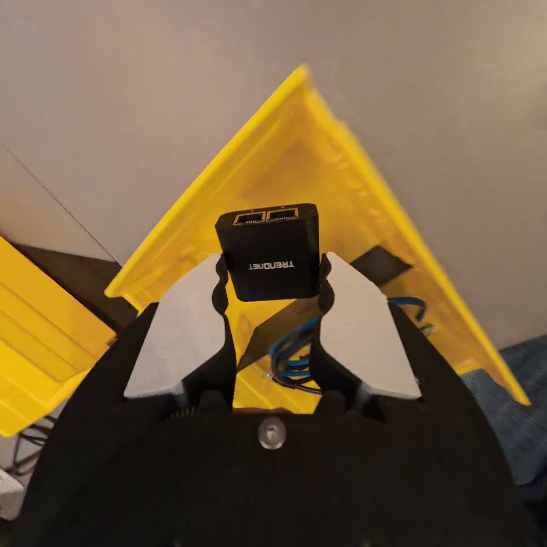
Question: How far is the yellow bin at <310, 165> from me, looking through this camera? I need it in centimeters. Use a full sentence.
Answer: The range from the camera to the yellow bin at <310, 165> is 22.1 cm.

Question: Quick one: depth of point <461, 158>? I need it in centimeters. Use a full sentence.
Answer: The estimated depth of point <461, 158> from the camera is 20.5 cm.

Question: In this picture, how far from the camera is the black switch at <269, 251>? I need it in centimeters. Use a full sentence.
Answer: The depth of the black switch at <269, 251> is 12.4 cm.

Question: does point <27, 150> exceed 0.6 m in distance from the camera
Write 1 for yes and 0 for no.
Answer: 0

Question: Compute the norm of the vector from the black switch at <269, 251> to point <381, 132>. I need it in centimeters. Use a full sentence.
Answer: The direct distance between the black switch at <269, 251> and point <381, 132> works out to 17.2 cm.

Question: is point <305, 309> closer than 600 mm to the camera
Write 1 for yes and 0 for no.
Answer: 1

